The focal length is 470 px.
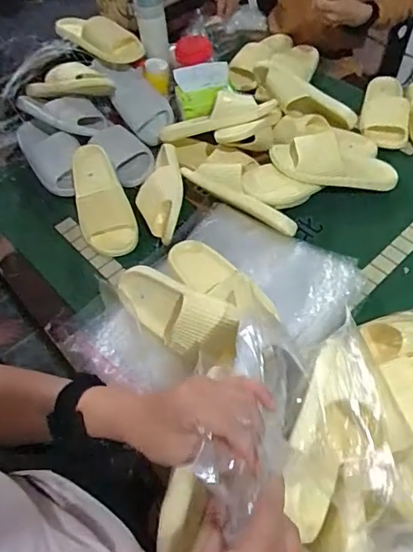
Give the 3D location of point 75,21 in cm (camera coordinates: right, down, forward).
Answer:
(-29.6, -57.3, 107.9)

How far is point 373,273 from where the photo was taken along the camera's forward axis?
84.3 centimetres

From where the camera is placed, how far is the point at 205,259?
2.689 feet

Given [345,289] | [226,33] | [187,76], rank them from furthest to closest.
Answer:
[226,33] > [187,76] > [345,289]

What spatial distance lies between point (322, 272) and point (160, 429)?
500 mm

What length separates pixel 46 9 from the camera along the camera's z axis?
1186 millimetres

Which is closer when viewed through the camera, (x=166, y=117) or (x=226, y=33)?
(x=166, y=117)

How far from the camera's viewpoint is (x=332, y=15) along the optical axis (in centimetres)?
104.3

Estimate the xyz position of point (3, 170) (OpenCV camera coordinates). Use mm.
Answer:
(-435, -226, 1024)

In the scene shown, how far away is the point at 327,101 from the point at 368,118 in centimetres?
9.8

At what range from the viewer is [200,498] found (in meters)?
0.474

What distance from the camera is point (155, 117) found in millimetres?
1025

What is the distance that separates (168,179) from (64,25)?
51.3 cm

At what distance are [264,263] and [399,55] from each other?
851 mm

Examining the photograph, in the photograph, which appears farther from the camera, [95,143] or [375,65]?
[375,65]

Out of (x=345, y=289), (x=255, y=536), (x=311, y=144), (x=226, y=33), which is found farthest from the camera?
(x=226, y=33)

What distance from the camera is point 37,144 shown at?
101.9 cm

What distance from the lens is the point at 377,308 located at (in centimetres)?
80.7

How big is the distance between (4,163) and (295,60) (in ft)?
2.339

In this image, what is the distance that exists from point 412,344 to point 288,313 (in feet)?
0.638

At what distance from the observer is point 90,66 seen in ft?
3.362

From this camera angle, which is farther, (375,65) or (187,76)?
(375,65)

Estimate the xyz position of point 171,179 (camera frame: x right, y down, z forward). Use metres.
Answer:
(-0.063, -0.175, 0.862)
